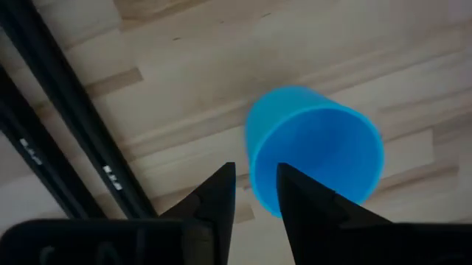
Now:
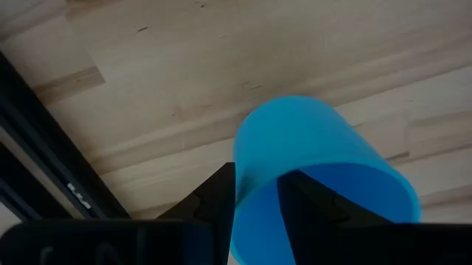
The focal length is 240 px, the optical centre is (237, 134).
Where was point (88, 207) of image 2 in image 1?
[119, 188]
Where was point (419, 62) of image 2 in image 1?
[380, 62]
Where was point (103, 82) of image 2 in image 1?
[142, 79]
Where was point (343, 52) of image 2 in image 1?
[324, 55]
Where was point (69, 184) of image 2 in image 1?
[106, 167]
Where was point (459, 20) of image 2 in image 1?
[402, 33]
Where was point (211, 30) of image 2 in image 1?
[227, 39]
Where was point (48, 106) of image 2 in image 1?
[94, 99]
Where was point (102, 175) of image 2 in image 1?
[130, 162]
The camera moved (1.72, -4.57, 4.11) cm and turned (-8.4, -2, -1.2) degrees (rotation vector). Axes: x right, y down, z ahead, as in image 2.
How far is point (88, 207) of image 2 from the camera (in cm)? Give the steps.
Match in image 1: (119, 188)
Lens distortion: small
With the camera's turn undone = (119, 188) rotated by (8.4, 2, 1.2) degrees = (131, 149)
Disparity in y = 149 - 207 = -58 px
Pixels from centre = 149 - 134 = 15 px
Depth = (focal length * move down - pixels from centre * move ahead) / disparity = (240 * (-4.57) - 15 * 4.11) / (-58) = (-1096.8 - 61.65) / (-58) = -1158.45 / (-58) = 20.0 cm
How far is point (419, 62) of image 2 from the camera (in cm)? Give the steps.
Match in image 1: (380, 62)
Lens distortion: small
With the camera's turn undone = (380, 62) rotated by (8.4, 2, 1.2) degrees = (402, 23)
Disparity in y = 23 - 62 = -39 px
Pixels from centre = 23 - 134 = -111 px
Depth = (focal length * move down - pixels from centre * move ahead) / disparity = (240 * (-4.57) - (-111) * 4.11) / (-39) = (-1096.8 - (-456.21)) / (-39) = -640.59 / (-39) = 16.4 cm
